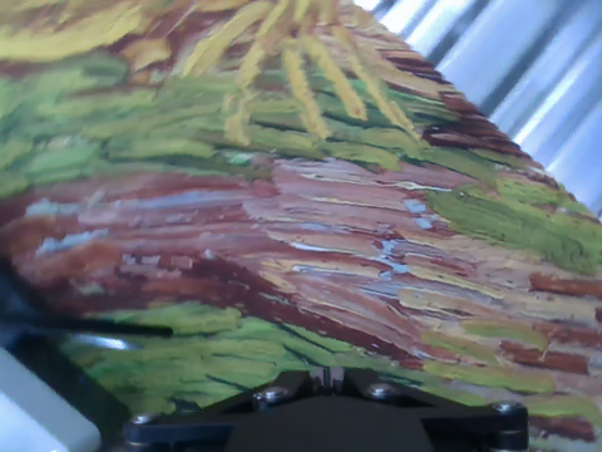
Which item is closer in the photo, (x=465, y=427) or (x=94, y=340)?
(x=465, y=427)

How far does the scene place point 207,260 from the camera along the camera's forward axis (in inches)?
12.49

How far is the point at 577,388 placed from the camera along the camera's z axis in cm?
29.9

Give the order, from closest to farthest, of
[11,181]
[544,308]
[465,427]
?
[465,427] < [544,308] < [11,181]

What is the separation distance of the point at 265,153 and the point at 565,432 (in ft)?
0.728

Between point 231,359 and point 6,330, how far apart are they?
118 millimetres

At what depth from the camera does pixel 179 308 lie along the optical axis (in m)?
0.318

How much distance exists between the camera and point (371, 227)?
31.0 centimetres

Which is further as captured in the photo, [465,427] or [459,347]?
[459,347]

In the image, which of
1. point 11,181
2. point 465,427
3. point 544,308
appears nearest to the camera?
point 465,427

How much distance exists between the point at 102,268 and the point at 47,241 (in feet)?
0.112

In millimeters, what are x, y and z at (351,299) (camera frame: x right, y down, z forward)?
(28, 40, 310)

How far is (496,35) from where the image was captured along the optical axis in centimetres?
30.8

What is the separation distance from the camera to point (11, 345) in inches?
12.09

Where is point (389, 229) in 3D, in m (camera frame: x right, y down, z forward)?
(0.049, 0.002, 0.309)

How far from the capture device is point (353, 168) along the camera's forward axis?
312 millimetres

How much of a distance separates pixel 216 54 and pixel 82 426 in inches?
7.96

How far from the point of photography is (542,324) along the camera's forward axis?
0.301 meters

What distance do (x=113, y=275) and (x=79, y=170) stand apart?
62 millimetres

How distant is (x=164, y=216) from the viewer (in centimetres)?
32.0

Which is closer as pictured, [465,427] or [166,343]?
[465,427]

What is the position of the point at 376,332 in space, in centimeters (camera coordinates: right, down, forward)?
(4.2, 5.8, 30.8)

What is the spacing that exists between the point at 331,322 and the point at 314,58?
146mm
